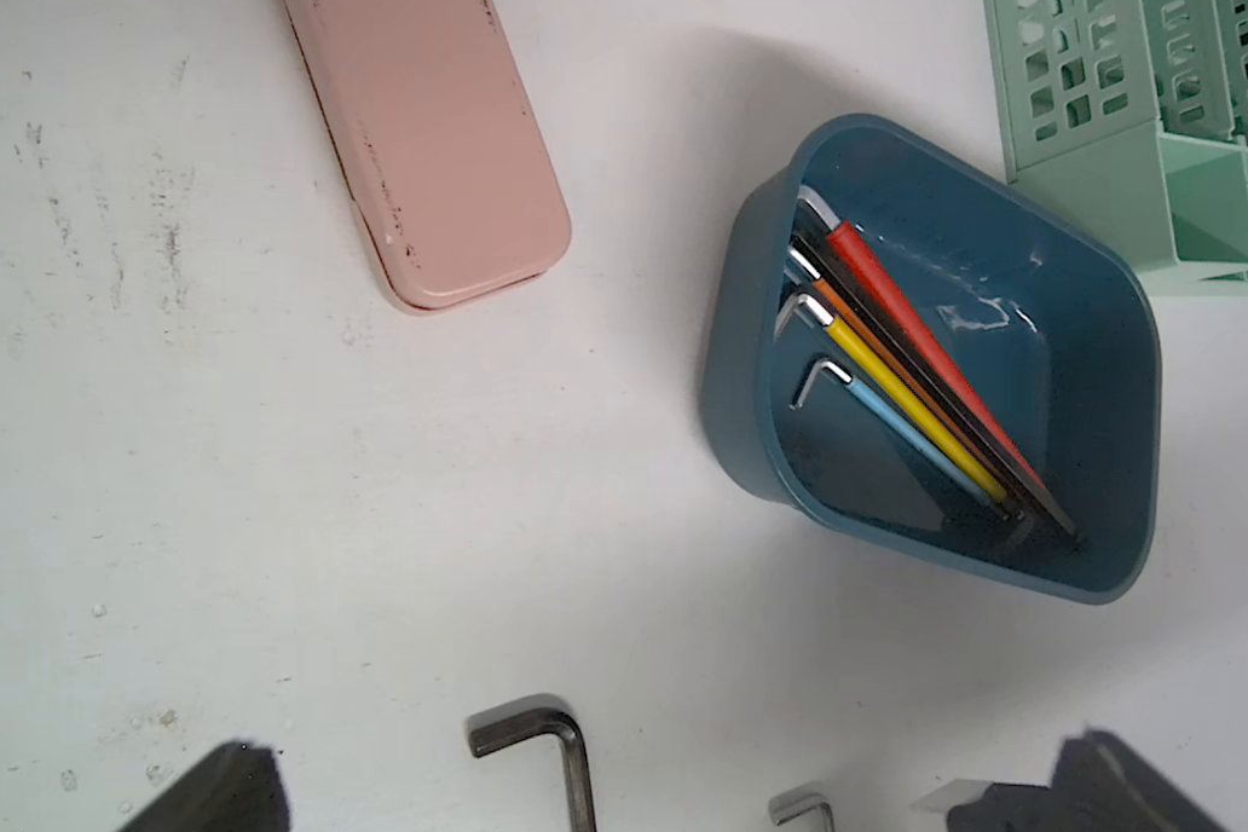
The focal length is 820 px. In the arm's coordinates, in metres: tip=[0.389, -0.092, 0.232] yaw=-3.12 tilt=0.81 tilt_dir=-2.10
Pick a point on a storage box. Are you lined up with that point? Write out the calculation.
Storage box: at (1115, 415)
Where the gripper would land if lowered straight down: (367, 584)
Offset right in the picture ≈ 0.359 m
Offset up in the picture ≈ 0.064 m
Picture right, in the arm's axes = (cos(yaw), sin(yaw)) = (cos(-3.12), sin(-3.12)) = (-1.000, -0.022)
Picture up, in the arm's axes = (-sin(yaw), cos(yaw)) = (0.022, -1.000)
Move = offset right × picture right + offset up × picture up = 0.359 × (-1.000, -0.022) + 0.064 × (0.022, -1.000) = (-0.358, -0.072) m
Goal = tip + move = (0.389, -0.092) + (-0.358, -0.072) = (0.031, -0.164) m
Distance to move = √((-0.358)² + (-0.072)²) = 0.365 m
Lined up (within 0.02 m)? 0.365 ≥ 0.02, so no
